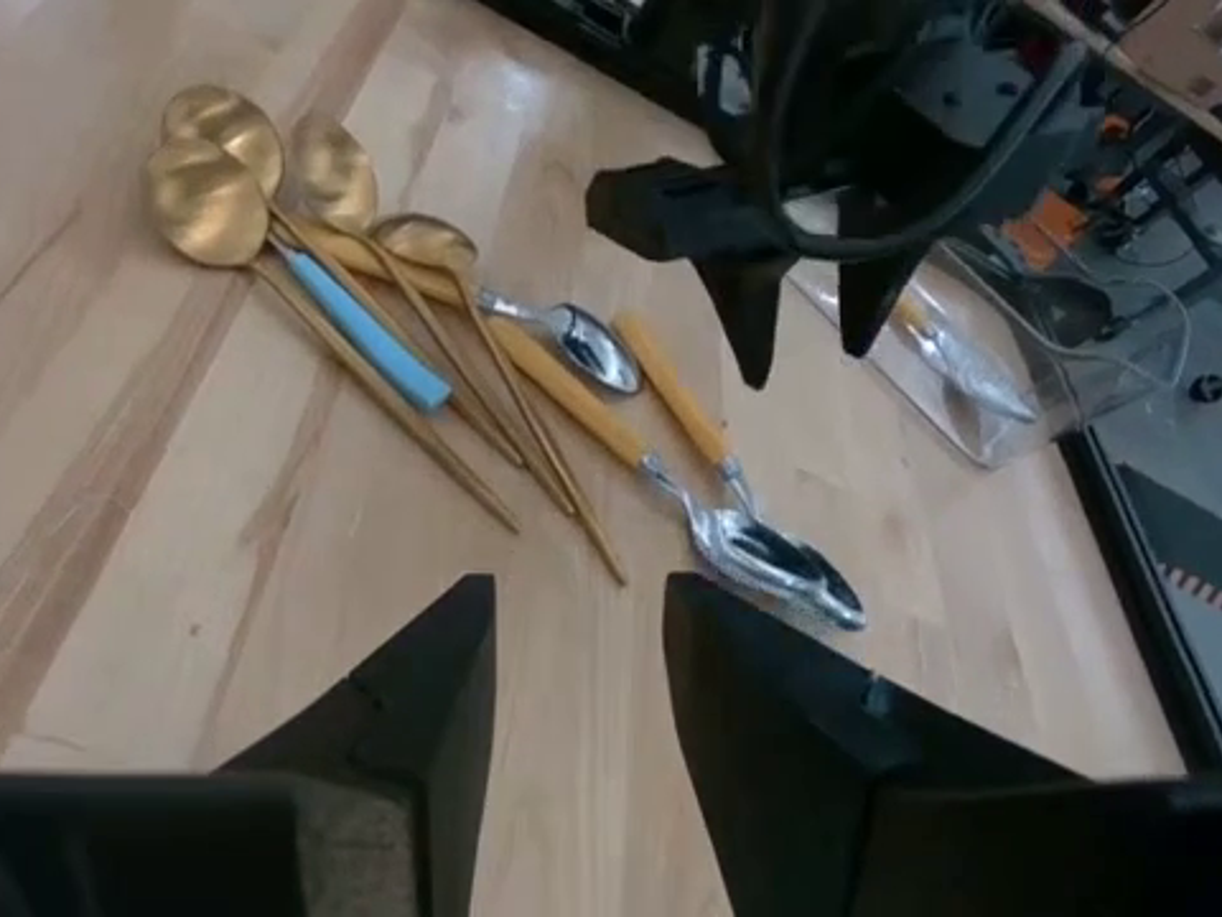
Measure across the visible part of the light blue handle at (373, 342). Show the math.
True span ≈ 8.9 cm
Edges: (287, 262), (441, 404)
Apparent span = √((441 − 287)² + (404 − 262)²) = 209 px
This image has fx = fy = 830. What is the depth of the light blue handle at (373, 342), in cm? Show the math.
Distance = focal length × true span / apparent span = 830 × 8.9 / 209 = 35.3 cm
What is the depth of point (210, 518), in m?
0.271
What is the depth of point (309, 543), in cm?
28.1
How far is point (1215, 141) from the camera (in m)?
2.752
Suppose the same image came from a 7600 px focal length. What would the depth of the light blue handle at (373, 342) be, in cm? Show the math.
Distance = focal length × true span / apparent span = 7600 × 8.9 / 209 = 323.6 cm
